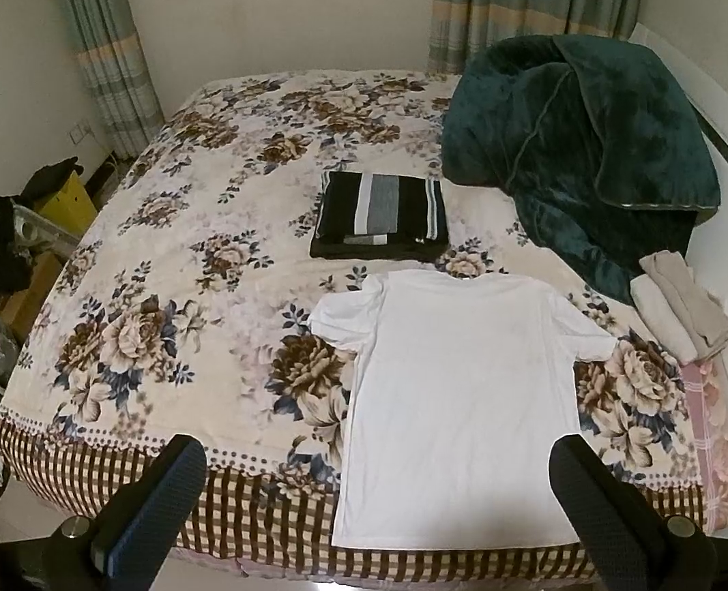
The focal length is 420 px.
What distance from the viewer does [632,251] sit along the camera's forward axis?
1.128 m

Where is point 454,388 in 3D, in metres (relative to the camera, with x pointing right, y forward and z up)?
(0.201, 0.919, -0.209)

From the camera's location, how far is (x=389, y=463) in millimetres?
817

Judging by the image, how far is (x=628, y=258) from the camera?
113.4cm

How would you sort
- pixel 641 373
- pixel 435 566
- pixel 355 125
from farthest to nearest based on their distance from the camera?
pixel 355 125
pixel 641 373
pixel 435 566

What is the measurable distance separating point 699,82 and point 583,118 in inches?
21.38

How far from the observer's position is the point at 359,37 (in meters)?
1.884

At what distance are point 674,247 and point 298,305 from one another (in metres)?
1.197

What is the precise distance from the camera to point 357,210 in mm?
1140

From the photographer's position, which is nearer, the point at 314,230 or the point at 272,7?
the point at 314,230

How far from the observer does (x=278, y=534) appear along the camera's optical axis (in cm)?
68.1

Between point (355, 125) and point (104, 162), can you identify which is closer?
point (355, 125)

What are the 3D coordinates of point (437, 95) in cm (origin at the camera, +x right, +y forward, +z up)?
(30.6, 165.2, 86.0)

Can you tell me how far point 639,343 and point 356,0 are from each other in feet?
6.369

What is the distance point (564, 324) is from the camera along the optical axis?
3.351 feet

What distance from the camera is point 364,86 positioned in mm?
1691

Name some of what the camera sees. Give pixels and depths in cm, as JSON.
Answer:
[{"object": "dark green blanket", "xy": [585, 153], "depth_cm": 117.9}, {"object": "floral bedspread", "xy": [153, 288], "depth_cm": 108.3}, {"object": "folded black-and-grey striped garment", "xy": [381, 217], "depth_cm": 113.2}, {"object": "white T-shirt", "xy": [459, 397], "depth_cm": 90.5}]

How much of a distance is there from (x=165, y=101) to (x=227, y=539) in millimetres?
2650
